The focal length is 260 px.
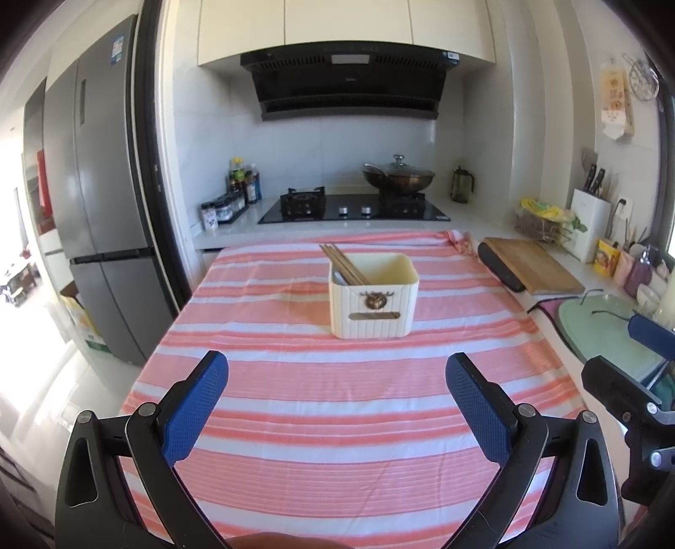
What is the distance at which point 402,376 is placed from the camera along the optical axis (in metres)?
0.409

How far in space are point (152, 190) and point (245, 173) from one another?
56.4 centimetres

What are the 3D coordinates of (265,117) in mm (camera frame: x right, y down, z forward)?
(-342, -796, 1069)

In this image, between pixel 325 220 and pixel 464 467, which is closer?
pixel 464 467

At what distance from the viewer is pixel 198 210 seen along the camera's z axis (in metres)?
0.915

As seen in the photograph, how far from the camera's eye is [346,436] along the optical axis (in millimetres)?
320

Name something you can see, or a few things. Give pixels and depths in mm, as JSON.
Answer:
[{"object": "extractor hood", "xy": [346, 85], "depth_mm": 932}]

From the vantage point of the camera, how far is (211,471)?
0.257 m

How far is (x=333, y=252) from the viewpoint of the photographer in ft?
1.721

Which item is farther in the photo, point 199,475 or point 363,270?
point 363,270

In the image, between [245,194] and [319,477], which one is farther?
[245,194]

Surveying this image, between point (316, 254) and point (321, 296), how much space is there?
9.02 inches

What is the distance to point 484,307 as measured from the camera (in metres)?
0.542

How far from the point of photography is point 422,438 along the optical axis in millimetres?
307

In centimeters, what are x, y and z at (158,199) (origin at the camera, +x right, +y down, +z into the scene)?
(-61.1, -27.7, 71.9)

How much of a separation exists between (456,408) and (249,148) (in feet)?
4.640

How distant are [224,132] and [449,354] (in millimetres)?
1315

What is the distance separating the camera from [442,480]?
242 mm
